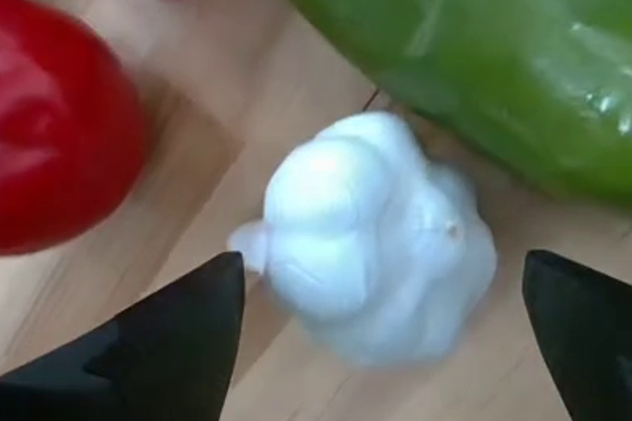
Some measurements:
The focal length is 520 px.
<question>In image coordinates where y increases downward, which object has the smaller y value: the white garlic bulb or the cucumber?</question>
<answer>The cucumber</answer>
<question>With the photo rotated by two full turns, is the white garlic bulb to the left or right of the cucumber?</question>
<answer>Left</answer>
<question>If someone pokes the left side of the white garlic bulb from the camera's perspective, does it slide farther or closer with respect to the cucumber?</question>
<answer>Closer</answer>
